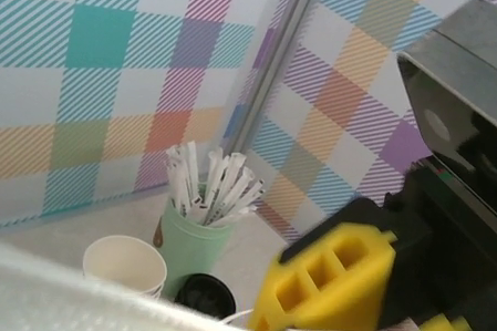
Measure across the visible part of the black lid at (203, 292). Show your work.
Real span ≈ 8.5 cm
Edges: (183, 285), (235, 304)
Span in the image = √((235 − 183)² + (304 − 285)²) = 55 px
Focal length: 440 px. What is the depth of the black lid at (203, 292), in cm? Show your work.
Depth = focal length × real span ÷ span in the image = 440 × 8.5 ÷ 55 = 68.0 cm
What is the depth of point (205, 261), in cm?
66.6
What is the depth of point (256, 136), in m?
1.003
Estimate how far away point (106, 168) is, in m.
0.756
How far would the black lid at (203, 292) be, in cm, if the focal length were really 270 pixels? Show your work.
Depth = focal length × real span ÷ span in the image = 270 × 8.5 ÷ 55 = 41.7 cm
